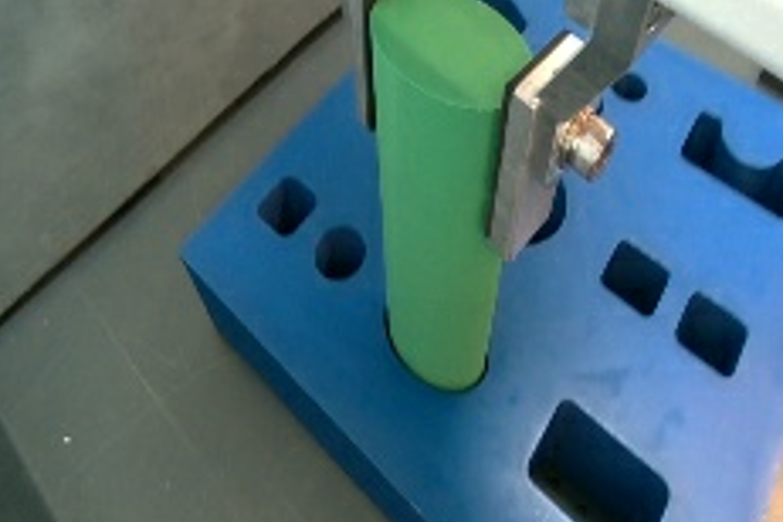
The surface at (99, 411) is 0mm above the table.
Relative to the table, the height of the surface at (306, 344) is 50mm.
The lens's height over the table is 232mm.
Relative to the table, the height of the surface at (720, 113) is 50mm.
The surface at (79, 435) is 0mm above the table.
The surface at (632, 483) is 33mm above the table.
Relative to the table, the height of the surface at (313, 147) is 50mm.
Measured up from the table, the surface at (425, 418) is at 50mm.
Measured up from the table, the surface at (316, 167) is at 50mm.
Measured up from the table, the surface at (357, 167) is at 49mm.
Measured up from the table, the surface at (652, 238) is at 49mm.
